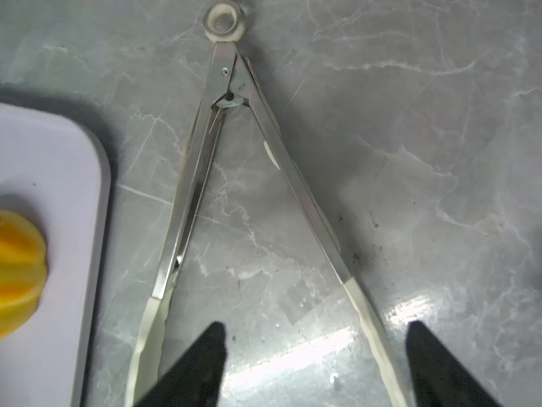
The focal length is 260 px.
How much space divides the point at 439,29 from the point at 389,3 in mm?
31

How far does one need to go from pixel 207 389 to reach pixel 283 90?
0.138m

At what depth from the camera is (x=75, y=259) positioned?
0.645ft

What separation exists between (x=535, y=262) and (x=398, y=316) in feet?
0.268

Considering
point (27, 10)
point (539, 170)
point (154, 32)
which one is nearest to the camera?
point (539, 170)

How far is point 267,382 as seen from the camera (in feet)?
0.562

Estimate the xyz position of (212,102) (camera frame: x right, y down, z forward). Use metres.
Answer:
(-0.032, -0.055, 0.151)

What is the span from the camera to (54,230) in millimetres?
199

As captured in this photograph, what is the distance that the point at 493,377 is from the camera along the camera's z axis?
13.4 cm

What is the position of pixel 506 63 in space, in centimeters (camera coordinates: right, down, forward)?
(13.0, -7.3, 11.7)

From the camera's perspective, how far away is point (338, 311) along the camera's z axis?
155 millimetres

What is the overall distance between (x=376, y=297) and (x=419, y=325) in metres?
0.066

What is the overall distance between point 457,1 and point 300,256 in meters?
0.164

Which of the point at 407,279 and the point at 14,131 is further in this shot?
the point at 14,131

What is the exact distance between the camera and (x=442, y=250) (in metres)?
0.135

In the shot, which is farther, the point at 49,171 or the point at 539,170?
the point at 49,171

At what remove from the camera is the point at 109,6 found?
0.581 ft

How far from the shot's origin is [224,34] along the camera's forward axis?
144mm

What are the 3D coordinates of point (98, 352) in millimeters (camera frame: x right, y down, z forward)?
(-113, 93, 202)

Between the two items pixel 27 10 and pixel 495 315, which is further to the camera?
pixel 27 10

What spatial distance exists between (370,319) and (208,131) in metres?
0.144

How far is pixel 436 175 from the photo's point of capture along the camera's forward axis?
13.2 centimetres

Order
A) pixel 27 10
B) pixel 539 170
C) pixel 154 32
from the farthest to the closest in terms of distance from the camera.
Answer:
1. pixel 27 10
2. pixel 154 32
3. pixel 539 170
